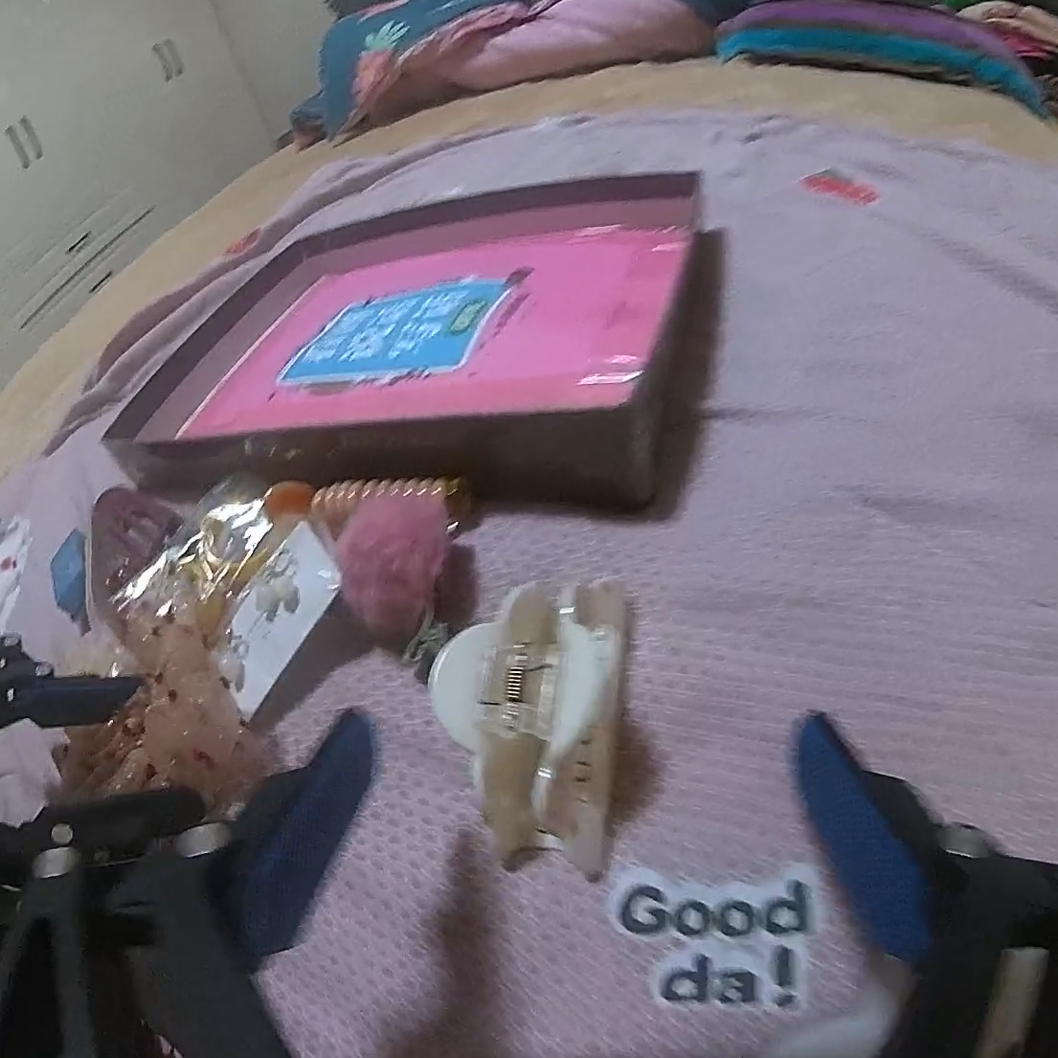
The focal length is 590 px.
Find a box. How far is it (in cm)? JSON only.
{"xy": [496, 342], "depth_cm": 25.6}
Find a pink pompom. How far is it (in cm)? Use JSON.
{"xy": [390, 550], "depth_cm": 15.8}
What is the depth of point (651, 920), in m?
0.114
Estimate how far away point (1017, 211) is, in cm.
26.9
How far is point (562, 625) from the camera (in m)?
0.130
